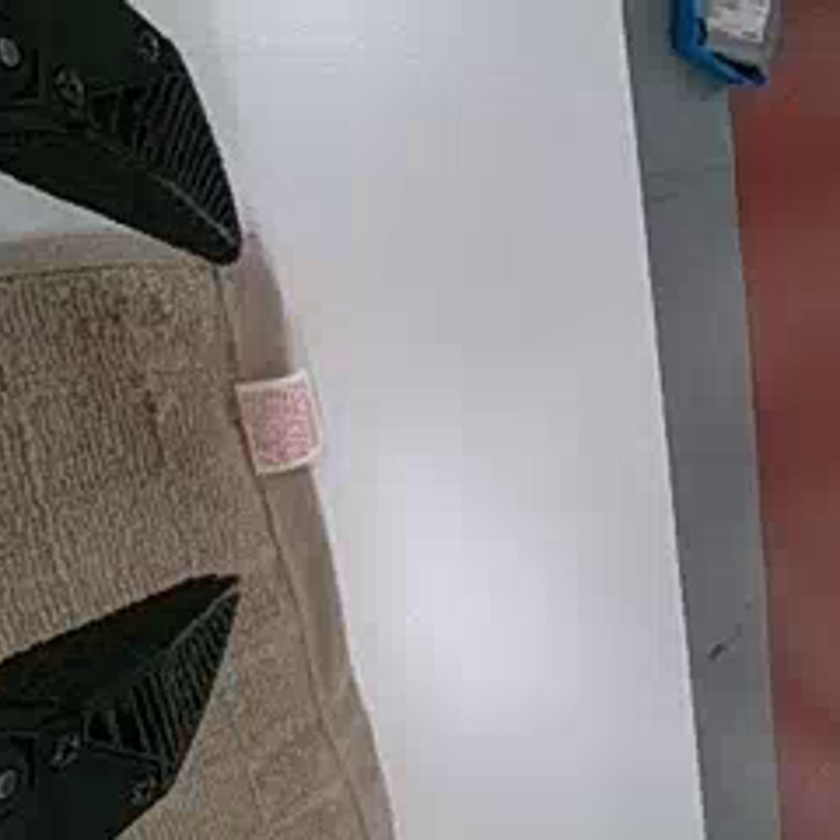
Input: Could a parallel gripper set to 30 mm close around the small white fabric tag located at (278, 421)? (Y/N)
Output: Y.
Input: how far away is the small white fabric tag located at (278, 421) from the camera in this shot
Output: Close to 9 in.
